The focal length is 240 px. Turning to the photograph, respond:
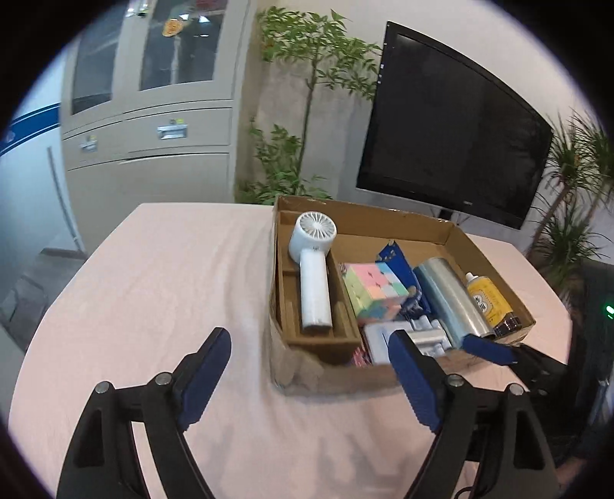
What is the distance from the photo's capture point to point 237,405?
0.675ft

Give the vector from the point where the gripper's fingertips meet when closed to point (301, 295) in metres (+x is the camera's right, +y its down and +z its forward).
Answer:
(-0.010, 0.005, 0.145)

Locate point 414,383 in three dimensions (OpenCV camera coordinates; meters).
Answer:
(0.046, 0.053, 0.085)

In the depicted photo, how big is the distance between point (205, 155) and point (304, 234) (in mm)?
549

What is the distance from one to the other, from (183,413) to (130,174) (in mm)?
886

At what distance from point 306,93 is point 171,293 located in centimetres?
98.0

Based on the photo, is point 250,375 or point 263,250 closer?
point 250,375

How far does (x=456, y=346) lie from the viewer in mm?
242

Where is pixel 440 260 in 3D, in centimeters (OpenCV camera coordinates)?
(20.0, -0.2, 32.2)

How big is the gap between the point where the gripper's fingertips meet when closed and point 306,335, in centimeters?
12.3

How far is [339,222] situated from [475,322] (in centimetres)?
32.8

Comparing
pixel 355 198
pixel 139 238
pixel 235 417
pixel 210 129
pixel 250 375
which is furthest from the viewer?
pixel 355 198

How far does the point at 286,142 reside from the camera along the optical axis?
3.074 feet

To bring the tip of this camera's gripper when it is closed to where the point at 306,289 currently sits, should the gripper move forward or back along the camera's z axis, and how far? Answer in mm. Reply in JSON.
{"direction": "forward", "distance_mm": 143}

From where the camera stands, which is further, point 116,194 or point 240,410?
point 116,194

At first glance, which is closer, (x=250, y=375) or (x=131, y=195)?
(x=250, y=375)

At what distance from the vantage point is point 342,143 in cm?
99.9

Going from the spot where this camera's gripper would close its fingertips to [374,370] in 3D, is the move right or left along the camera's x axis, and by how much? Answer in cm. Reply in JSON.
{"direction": "right", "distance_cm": 6.3}

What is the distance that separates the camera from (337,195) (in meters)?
1.147

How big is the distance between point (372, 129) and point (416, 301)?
70.1cm

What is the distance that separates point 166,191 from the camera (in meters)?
0.673

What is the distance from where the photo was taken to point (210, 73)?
0.492 meters

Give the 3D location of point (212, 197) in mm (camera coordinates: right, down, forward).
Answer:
(-324, -213, 716)

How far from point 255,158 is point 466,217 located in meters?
1.097

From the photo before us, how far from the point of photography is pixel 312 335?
0.814 ft

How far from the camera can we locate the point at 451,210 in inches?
35.94

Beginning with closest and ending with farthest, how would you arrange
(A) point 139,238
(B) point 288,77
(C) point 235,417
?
(C) point 235,417 → (A) point 139,238 → (B) point 288,77
